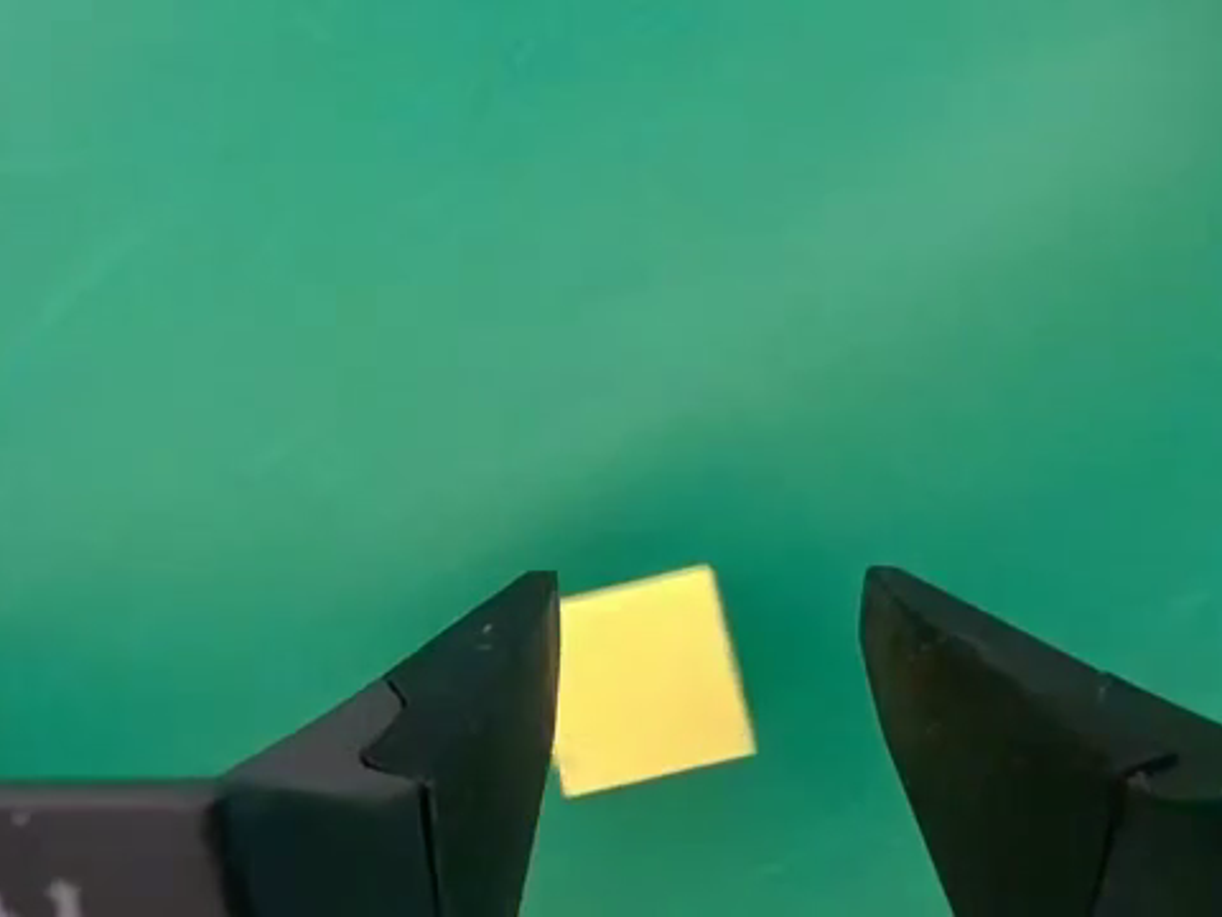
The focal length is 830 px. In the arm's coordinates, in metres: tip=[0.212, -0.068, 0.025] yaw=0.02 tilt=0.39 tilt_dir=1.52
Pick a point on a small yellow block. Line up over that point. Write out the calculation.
Small yellow block: at (653, 699)
Where the gripper would land: (688, 591)
Error right in the picture: about -0.005 m
Error up in the picture: about -0.017 m
Picture right, in the arm's axes = (cos(yaw), sin(yaw)) = (cos(0.02), sin(0.02)) = (1.000, 0.020)
Picture up, in the arm's axes = (-sin(yaw), cos(yaw)) = (-0.020, 1.000)
Move = error right * picture right + error up * picture up = -0.005 * (1.000, 0.020) + (-0.017) * (-0.020, 1.000) = (-0.005, -0.017) m
New position = tip + move = (0.212, -0.068) + (-0.005, -0.017) = (0.207, -0.085) m
Length of the move = sqrt((-0.005)^2 + (-0.017)^2) = 0.018 m
Lined up to begin with (within 0.02 m)? 0.018 < 0.02, so yes
